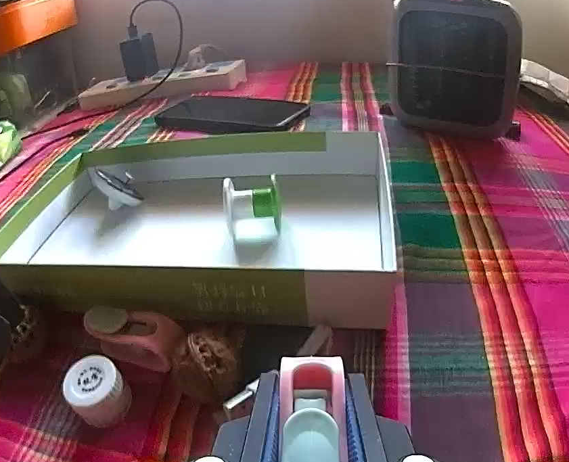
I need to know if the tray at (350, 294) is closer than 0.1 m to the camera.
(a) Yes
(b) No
(b)
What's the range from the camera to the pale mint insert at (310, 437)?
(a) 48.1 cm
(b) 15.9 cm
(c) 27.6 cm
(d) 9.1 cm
(d)
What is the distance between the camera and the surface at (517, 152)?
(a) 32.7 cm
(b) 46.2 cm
(a)
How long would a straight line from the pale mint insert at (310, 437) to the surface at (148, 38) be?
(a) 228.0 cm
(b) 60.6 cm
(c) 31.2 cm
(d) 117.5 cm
(b)
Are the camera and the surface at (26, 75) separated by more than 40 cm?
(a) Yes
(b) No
(a)
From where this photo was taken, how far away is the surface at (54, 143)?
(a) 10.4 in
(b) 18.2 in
(b)
